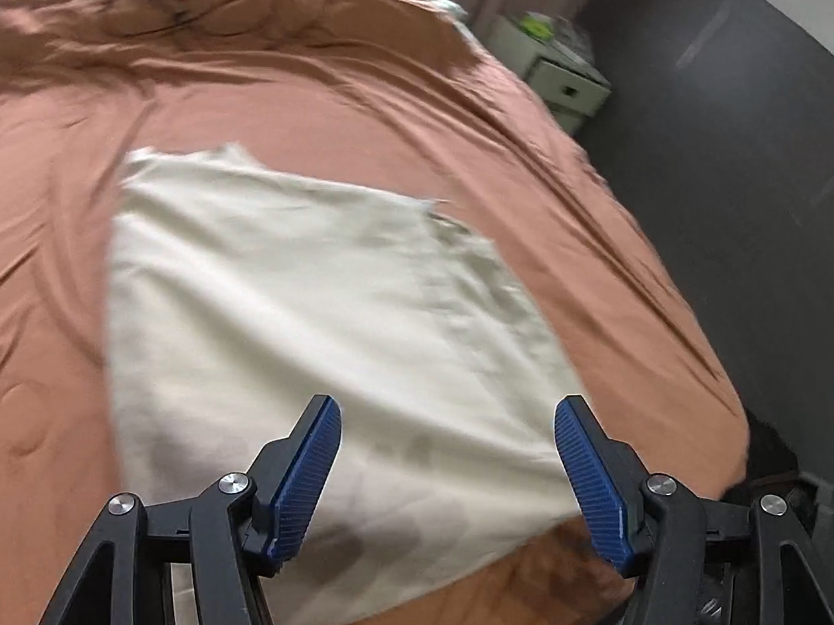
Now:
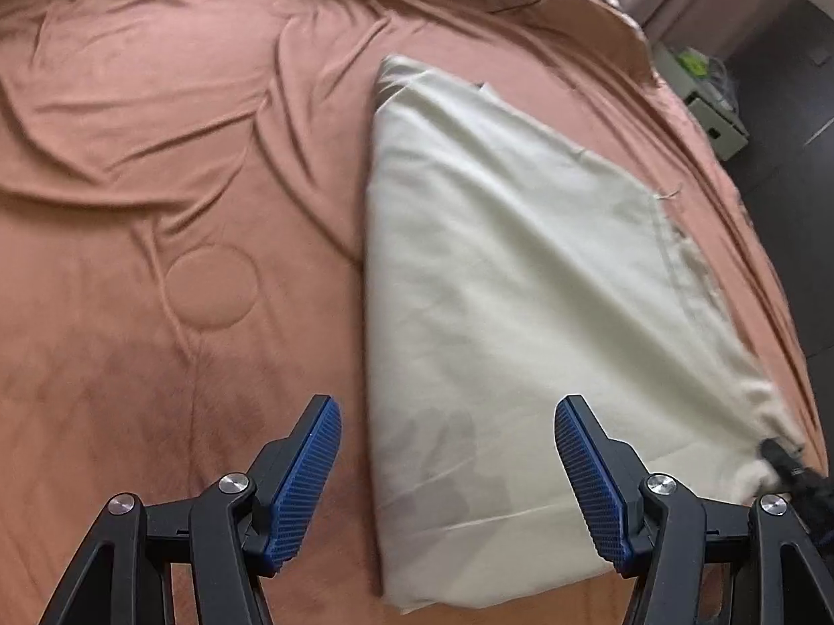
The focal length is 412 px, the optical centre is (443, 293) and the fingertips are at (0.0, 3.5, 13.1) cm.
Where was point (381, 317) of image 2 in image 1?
[112, 424]
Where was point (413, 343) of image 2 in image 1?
[130, 445]
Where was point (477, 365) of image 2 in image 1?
[175, 455]
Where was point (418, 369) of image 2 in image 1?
[135, 467]
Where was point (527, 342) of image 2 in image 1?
[218, 426]
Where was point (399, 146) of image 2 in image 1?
[115, 259]
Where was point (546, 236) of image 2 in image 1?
[245, 308]
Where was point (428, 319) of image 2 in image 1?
[135, 422]
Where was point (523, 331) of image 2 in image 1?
[215, 415]
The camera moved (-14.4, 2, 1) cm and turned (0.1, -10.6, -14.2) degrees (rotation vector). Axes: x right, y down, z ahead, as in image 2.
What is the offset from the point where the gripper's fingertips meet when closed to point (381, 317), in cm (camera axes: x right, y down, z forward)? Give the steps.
Same point in image 1: (112, 424)
Lens distortion: too large to triangulate
Estimated depth ≈ 20.7 cm
Right of the camera = (x − centre x) × depth ÷ focal length = (381 − 443) × 20.7 ÷ 412 = -3.1 cm
Down from the camera = (y − centre y) × depth ÷ focal length = (317 − 293) × 20.7 ÷ 412 = 1.2 cm
From the fingertips = (right, down, depth) − fingertips = (-3.1, 1.2, 20.7) − (0.0, 3.5, 13.1) = (-3.1, -2.3, 7.6) cm
If I closed now, would that point be between the fingertips? no
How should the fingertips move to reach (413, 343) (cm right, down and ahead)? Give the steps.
Same point in image 1: (130, 445)
Lens distortion: too large to triangulate
Estimated depth ≈ 19.9 cm
Right of the camera = (x − centre x) × depth ÷ focal length = (413 − 443) × 19.9 ÷ 412 = -1.4 cm
Down from the camera = (y − centre y) × depth ÷ focal length = (343 − 293) × 19.9 ÷ 412 = 2.4 cm
From the fingertips = (right, down, depth) − fingertips = (-1.4, 2.4, 19.9) − (0.0, 3.5, 13.1) = (-1.4, -1.1, 6.8) cm
If I closed now, would that point be between the fingertips? no
